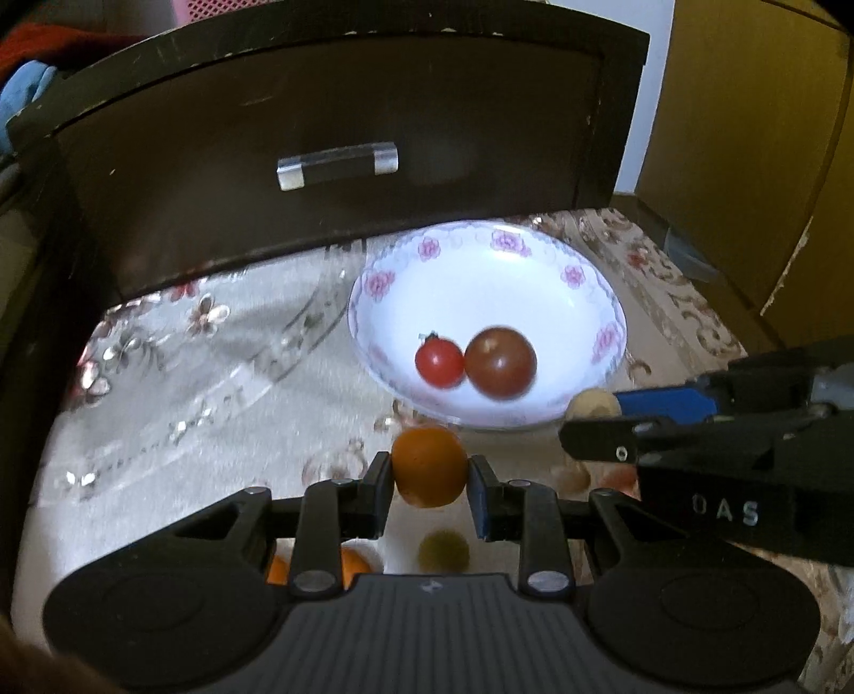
Q1. bigger irl: the small red tomato at 440,362 or the dark tomato at 499,357?
A1. the dark tomato

Q2. Looking through the camera, how would the floral plate at 455,280 have to move, left/right, up/down and forward/back, to end up at the dark tomato at 499,357? Use centimeters.
A2. right: 1.8 centimeters, down: 6.1 centimeters, back: 8.5 centimeters

Q3. If the handle at 378,157 marks the destination, how far should the dark tomato at 499,357 travel left/right, up/down and forward/back as the camera sees it? Use centimeters.
A3. left: 7.5 centimeters, up: 14.9 centimeters, forward: 5.0 centimeters

Q4. How do I get the small red tomato at 440,362 to the location of the dark tomato at 499,357? Answer in camera directions: left/right, up/down, forward/back. Use centimeters.
A4. right: 3.1 centimeters, up: 0.2 centimeters, back: 1.6 centimeters

